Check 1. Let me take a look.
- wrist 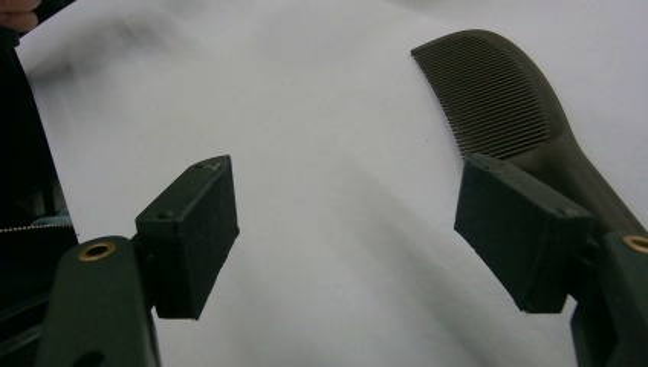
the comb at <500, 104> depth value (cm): 16.4
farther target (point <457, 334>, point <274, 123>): point <274, 123>
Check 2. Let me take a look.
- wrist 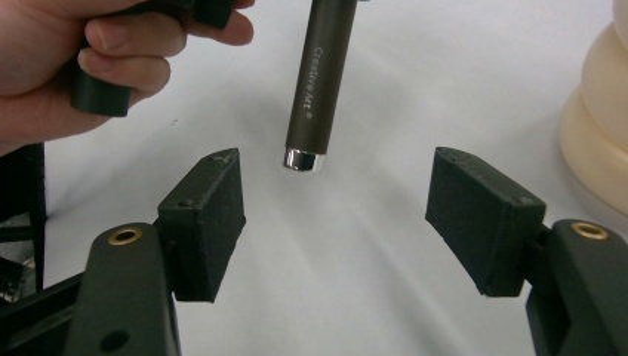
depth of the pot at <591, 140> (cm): 14.4
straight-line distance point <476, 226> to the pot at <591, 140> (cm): 10.6
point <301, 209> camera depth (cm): 20.2
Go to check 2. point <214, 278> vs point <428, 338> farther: point <428, 338>
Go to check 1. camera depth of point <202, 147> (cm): 22.5
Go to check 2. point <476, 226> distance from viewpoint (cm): 8.4
